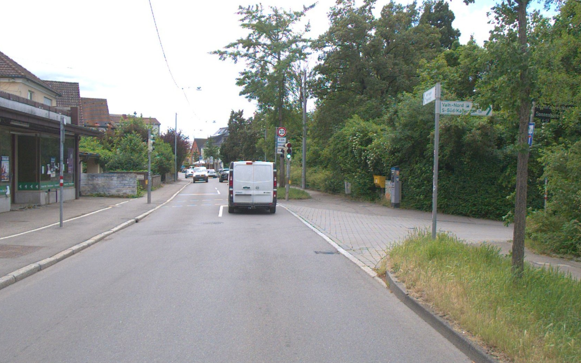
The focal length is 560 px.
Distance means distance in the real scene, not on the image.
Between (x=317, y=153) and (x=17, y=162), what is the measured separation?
90.1 ft

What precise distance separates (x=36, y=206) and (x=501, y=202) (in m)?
19.3

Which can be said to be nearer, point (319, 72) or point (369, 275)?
point (369, 275)

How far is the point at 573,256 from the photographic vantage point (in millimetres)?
12665

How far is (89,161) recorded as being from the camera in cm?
3647

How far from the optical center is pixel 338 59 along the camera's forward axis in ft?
111

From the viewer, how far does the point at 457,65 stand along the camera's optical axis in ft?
103

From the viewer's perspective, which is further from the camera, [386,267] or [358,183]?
[358,183]

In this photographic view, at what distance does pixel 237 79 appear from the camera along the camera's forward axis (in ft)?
129

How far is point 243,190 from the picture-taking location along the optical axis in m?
20.6

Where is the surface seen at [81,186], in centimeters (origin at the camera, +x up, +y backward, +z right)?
(-28, -3168, -1186)

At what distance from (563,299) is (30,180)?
2754cm

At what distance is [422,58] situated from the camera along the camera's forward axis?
36.2m

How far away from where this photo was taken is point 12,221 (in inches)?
688

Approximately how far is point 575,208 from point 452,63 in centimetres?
1902

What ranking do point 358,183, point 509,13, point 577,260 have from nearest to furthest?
point 509,13, point 577,260, point 358,183

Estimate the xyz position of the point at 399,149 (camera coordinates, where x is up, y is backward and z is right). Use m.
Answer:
(1.52, -27.71, 5.38)

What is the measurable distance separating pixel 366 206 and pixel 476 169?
5438 millimetres

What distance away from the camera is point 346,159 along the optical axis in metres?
31.2

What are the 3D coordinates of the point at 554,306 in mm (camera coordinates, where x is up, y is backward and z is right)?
(-1130, -5370, 2499)

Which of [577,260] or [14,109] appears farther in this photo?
[14,109]

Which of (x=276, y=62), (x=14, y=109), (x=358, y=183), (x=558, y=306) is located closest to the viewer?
(x=558, y=306)

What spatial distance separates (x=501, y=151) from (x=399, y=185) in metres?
5.02
